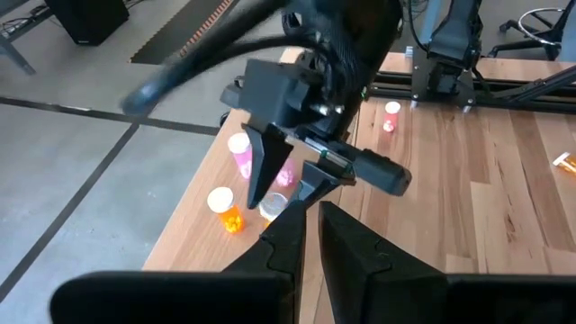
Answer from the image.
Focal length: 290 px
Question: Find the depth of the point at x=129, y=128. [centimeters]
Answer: ~194.5 cm

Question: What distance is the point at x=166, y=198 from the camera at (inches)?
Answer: ~61.7 in

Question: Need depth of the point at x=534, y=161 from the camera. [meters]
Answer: ~0.515 m

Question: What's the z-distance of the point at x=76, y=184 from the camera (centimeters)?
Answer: ~169.1 cm

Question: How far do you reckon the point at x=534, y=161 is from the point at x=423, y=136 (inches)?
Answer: ~7.4 in

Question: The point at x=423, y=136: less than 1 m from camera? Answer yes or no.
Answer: Yes

